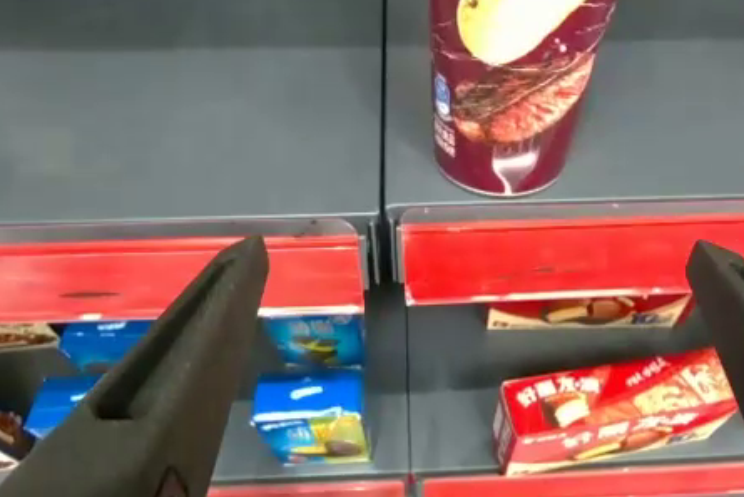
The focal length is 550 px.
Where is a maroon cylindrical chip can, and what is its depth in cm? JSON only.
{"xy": [517, 20], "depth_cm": 20.2}
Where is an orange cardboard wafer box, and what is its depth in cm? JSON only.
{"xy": [580, 415], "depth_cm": 53.7}
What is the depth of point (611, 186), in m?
0.28
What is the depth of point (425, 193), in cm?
27.1
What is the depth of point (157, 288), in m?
0.26
